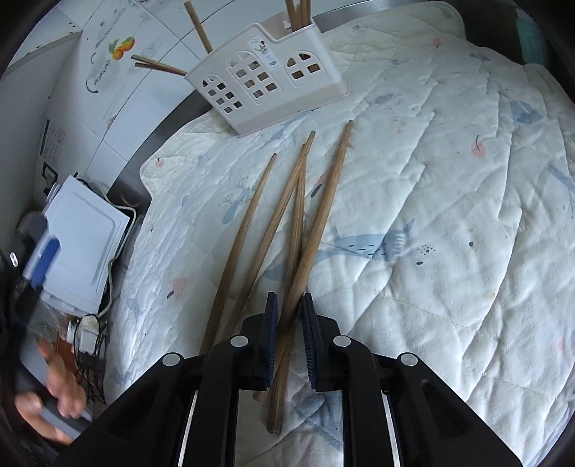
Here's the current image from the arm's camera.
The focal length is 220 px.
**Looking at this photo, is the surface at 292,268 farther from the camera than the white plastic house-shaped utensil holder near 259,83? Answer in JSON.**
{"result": false}

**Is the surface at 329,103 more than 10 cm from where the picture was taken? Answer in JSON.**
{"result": true}

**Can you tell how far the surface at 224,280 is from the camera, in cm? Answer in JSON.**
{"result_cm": 17.1}

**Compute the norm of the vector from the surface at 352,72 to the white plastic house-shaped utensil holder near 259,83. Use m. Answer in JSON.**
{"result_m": 0.155}

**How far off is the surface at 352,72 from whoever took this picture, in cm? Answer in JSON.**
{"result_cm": 26.0}

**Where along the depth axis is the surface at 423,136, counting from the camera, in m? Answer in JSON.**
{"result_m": 0.135}

